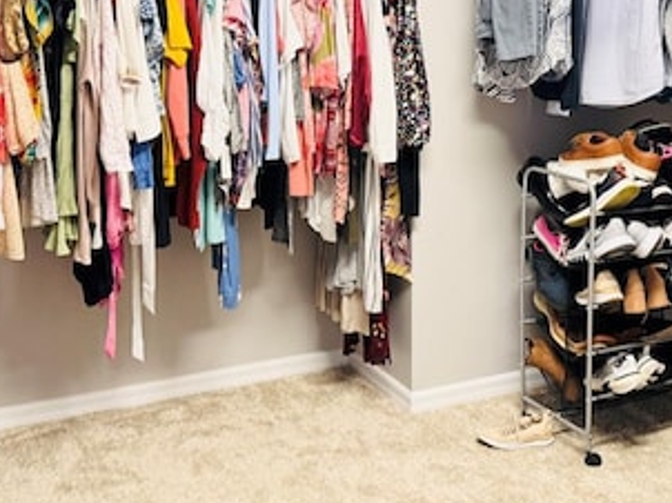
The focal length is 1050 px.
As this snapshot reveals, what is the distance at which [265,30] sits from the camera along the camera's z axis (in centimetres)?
311

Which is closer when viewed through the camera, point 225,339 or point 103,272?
point 103,272

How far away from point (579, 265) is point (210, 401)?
1.37 m

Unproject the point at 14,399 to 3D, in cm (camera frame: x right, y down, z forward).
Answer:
(-104, 47, 353)

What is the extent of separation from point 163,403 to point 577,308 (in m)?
1.46

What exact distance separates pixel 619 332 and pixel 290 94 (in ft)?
4.11

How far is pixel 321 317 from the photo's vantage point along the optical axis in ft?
12.9

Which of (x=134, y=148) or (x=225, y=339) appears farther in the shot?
(x=225, y=339)

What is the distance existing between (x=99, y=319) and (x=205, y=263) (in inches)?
15.7

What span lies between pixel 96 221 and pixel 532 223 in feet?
4.76

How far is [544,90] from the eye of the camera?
10.7ft

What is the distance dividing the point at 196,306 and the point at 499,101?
1.27m

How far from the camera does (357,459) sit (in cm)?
324

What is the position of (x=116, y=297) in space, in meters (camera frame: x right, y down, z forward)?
(-0.70, 0.14, 3.44)

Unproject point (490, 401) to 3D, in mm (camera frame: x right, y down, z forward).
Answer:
(538, 517, 3672)

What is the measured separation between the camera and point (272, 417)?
3.55 metres

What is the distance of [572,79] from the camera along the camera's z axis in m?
3.17

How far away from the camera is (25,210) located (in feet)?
10.0

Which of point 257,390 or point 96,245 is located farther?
point 257,390

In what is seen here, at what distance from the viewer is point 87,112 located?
2971 millimetres

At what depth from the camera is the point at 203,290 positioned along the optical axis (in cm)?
374
